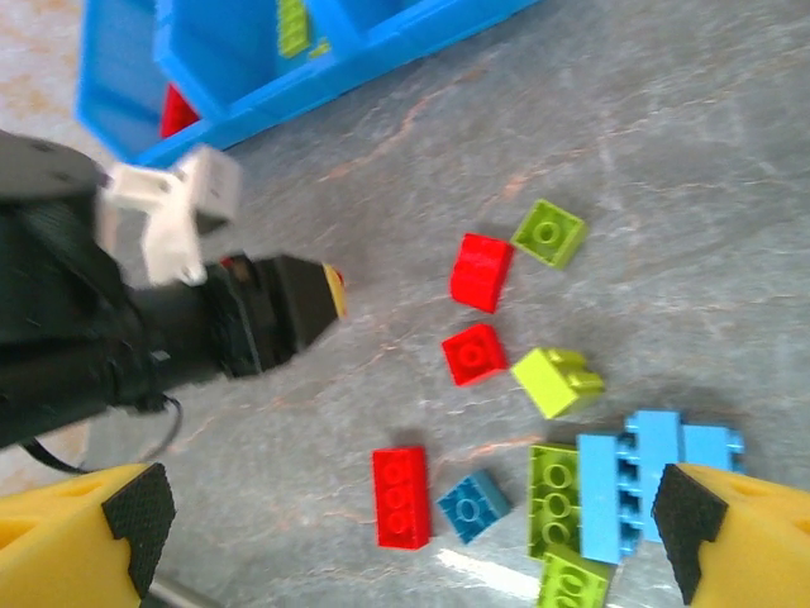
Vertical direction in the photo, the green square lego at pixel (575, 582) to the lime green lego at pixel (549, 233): up.
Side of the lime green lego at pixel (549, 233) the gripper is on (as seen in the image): left
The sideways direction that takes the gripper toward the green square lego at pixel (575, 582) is right.
